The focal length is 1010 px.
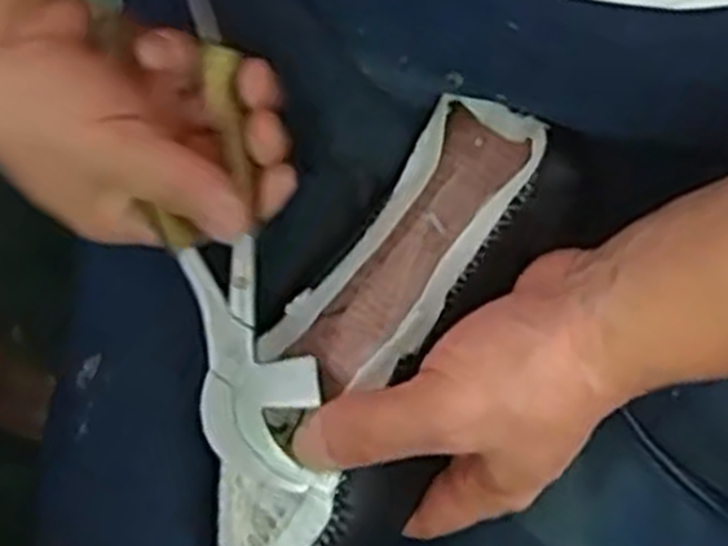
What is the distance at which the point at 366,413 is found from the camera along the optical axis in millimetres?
357

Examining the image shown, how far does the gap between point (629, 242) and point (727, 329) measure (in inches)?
1.77

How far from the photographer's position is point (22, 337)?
98.7cm

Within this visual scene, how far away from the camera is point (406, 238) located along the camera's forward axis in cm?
40.1

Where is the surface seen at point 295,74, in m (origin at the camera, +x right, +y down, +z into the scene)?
(-0.027, -0.079, 0.394)

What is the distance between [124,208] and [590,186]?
184 mm

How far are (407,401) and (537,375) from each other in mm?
44

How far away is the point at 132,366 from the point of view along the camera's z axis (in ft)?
1.362

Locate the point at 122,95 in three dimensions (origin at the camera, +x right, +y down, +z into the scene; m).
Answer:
(-0.087, -0.065, 0.361)

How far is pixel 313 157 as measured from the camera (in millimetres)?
397

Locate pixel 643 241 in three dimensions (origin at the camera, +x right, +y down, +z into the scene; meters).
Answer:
(0.096, -0.012, 0.350)

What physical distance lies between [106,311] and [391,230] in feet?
0.417

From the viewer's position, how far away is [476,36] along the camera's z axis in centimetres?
33.9

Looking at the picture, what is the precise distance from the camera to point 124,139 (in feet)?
1.157

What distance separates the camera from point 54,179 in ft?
1.214

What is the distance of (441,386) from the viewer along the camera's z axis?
343mm
